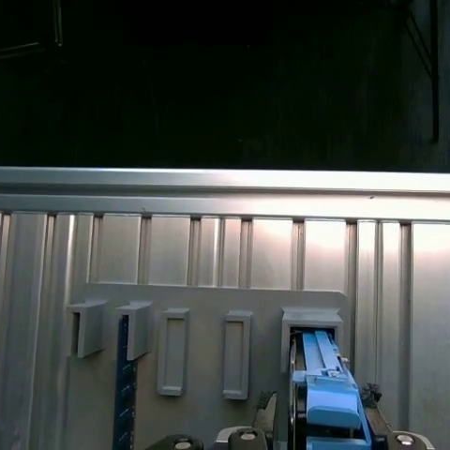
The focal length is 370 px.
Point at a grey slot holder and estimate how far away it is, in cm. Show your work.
Position in the image: (236, 352)
Opposite edges: (234, 399), (238, 311)
Apparent size = √((238 − 234)² + (399 − 311)²) = 88 px
Actual size ≈ 6.1 cm
Depth = focal length × actual size / apparent size = 370 × 6.1 / 88 = 25.6 cm
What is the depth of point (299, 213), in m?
0.278
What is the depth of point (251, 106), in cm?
108.4
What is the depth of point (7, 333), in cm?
28.1
